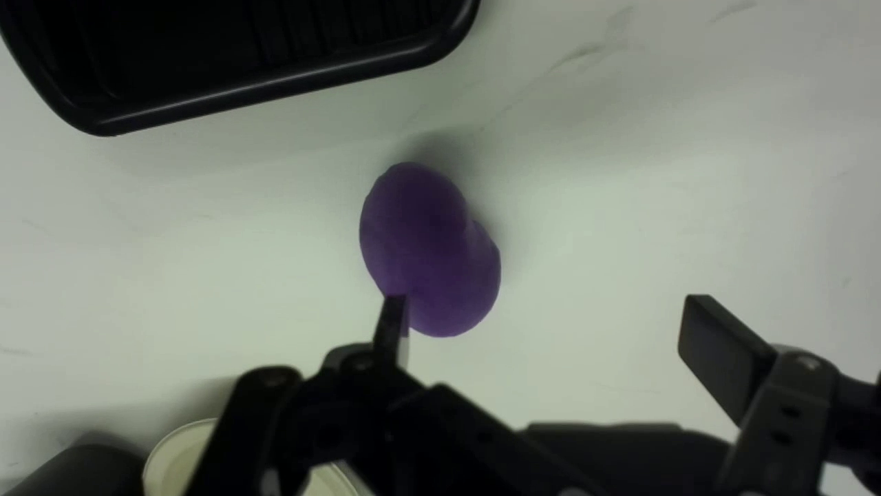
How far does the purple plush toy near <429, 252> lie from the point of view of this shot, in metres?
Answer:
I'd say 0.223 m.
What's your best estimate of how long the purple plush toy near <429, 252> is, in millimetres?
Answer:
I'd put the purple plush toy near <429, 252> at 85 mm.
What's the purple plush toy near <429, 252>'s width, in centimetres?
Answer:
Just about 5.5 cm.
